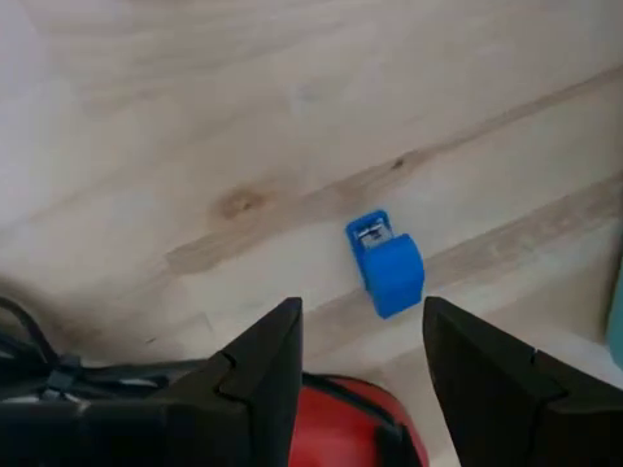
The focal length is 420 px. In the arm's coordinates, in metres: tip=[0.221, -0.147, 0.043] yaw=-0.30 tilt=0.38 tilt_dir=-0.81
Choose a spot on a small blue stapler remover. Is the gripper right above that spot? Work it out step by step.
Small blue stapler remover: at (384, 265)
Spot straight below the gripper: (306, 225)
Gap right in the picture ≈ 0.022 m
Gap up in the picture ≈ -0.009 m
Picture right, in the arm's axes = (cos(yaw), sin(yaw)) = (cos(-0.30), sin(-0.30)) = (0.955, -0.296)
Picture up, in the arm's axes = (-sin(yaw), cos(yaw)) = (0.296, 0.955)
Move = gap right · picture right + gap up · picture up = 0.022 · (0.955, -0.296) + (-0.009) · (0.296, 0.955) = (0.018, -0.015) m
Target = tip + move = (0.221, -0.147) + (0.018, -0.015) = (0.239, -0.162) m
Length of the move = √(0.018² + (-0.015)²) = 0.023 m
Lined up (within 0.02 m)? 0.023 ≥ 0.02, so no
